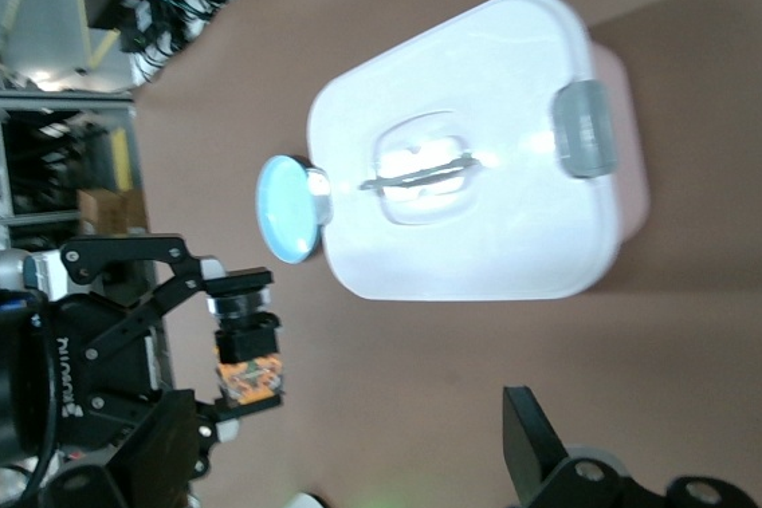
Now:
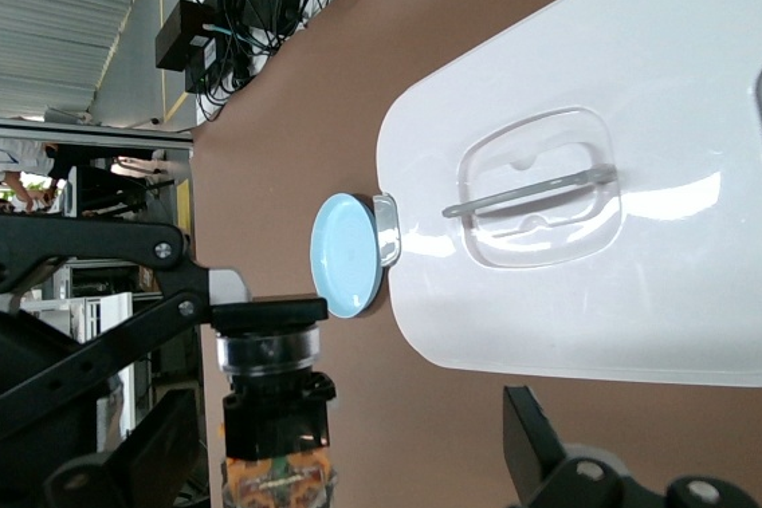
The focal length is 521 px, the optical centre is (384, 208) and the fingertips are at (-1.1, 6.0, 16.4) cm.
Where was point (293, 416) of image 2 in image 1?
[257, 338]
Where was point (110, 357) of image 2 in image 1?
[151, 314]
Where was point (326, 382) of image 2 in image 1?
[276, 318]
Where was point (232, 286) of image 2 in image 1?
[215, 268]
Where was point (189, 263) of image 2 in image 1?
[189, 257]
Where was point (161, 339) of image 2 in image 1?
[177, 302]
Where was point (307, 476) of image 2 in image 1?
[267, 370]
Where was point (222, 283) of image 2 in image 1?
[209, 267]
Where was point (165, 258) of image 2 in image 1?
[177, 257]
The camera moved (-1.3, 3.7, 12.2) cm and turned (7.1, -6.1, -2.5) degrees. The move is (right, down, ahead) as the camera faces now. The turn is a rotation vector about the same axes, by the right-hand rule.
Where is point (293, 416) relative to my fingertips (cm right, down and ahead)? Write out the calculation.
Same point in image 1: (257, 338)
Lens distortion: small, but the point shifts too little to triangulate reliably
Depth ≈ 15.8 cm
Right of the camera = (x − centre x) × depth / focal length = (293 − 384) × 15.8 / 521 = -2.8 cm
Down from the camera = (y − centre y) × depth / focal length = (416 − 208) × 15.8 / 521 = 6.3 cm
From the fingertips = (right, down, depth) − fingertips = (-2.8, 6.3, 15.8) − (-1.1, 6.0, 16.4) = (-1.7, 0.3, -0.6) cm
Between the fingers? yes
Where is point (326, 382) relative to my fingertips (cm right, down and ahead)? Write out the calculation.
Same point in image 1: (276, 318)
Lens distortion: small
With the camera's turn undone = (276, 318) rotated by (-7.1, 6.1, 2.5) degrees = (324, 381)
Parallax in x = 324 − 326 = -2 px, too small to triangulate
Depth ≈ 16.9 cm
Right of the camera = (x − centre x) × depth / focal length = (326 − 384) × 16.9 / 521 = -1.9 cm
Down from the camera = (y − centre y) × depth / focal length = (382 − 208) × 16.9 / 521 = 5.6 cm
From the fingertips = (right, down, depth) − fingertips = (-1.9, 5.6, 16.9) − (-1.1, 6.0, 16.4) = (-0.8, -0.4, 0.5) cm
Between the fingers? maybe
